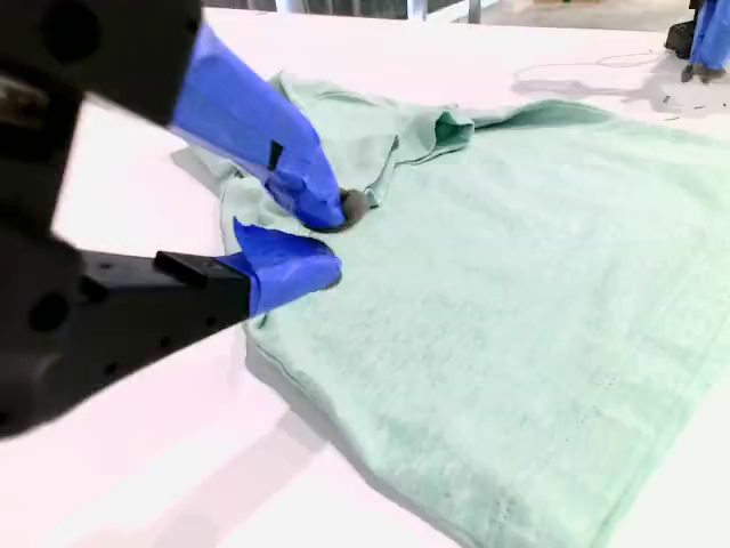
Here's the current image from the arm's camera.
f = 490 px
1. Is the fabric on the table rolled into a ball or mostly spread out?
Mostly spread out
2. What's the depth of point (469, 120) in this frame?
The camera is 16.9 cm from point (469, 120).
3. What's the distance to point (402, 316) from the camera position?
Looks like 10.9 cm.
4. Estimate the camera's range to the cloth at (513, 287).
It's about 11.6 cm away.
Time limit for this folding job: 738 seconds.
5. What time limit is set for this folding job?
738 seconds
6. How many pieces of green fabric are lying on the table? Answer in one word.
One
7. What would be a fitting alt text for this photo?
A robot gripper with blue-wrapped fingertips reaches over a pale green cloth on a white table.
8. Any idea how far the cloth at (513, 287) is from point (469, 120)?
Close to 8.0 cm.
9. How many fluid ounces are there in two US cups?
Two US cups hold 16 US fluid ounces.
